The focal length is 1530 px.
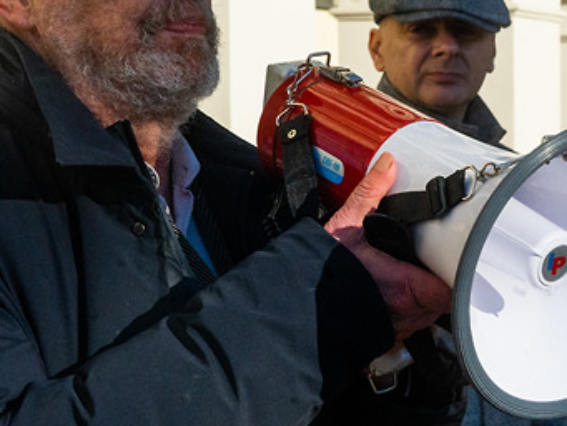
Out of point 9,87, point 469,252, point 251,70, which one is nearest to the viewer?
point 469,252

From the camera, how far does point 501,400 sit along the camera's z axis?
1.51 metres

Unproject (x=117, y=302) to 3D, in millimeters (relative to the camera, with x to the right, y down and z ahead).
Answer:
(-169, 90, 1561)

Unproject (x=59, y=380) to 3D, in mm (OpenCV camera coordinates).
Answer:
(-209, 155, 1434)

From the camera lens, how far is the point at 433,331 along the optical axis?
1.68 meters

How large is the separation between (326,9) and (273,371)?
661cm

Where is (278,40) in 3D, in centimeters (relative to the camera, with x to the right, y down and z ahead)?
(-2, -60, 526)

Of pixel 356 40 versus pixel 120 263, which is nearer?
pixel 120 263

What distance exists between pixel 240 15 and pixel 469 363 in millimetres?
3647

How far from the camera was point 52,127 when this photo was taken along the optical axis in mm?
1579

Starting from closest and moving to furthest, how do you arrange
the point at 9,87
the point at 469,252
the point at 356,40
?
the point at 469,252 < the point at 9,87 < the point at 356,40

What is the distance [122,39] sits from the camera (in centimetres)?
175

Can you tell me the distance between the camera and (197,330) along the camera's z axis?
1.41 meters

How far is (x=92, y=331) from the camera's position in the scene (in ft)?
5.08

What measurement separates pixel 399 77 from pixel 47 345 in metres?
1.89

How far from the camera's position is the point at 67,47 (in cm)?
174

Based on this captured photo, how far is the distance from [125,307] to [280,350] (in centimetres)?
21

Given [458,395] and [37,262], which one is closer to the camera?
[37,262]

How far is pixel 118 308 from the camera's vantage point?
5.12ft

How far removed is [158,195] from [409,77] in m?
1.73

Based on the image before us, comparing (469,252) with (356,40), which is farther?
(356,40)

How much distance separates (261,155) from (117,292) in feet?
1.25

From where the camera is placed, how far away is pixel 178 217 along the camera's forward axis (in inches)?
71.0
